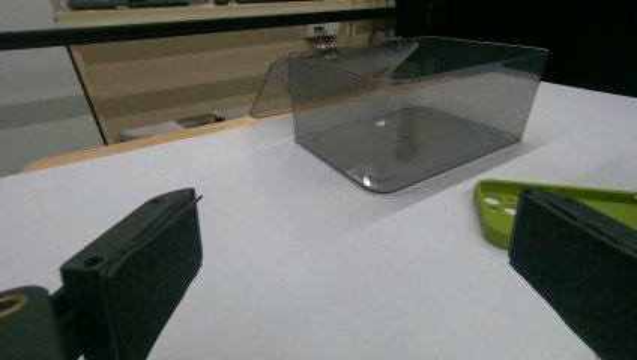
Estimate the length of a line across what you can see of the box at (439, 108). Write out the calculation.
True size ≈ 25.6 cm
Endpoints: (295, 130), (535, 94)
Size in pixels = sqrt((535 - 295)^2 + (130 - 94)^2) = 243 px
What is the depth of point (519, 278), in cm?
19.6
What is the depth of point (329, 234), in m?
0.237
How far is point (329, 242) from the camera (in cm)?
22.9
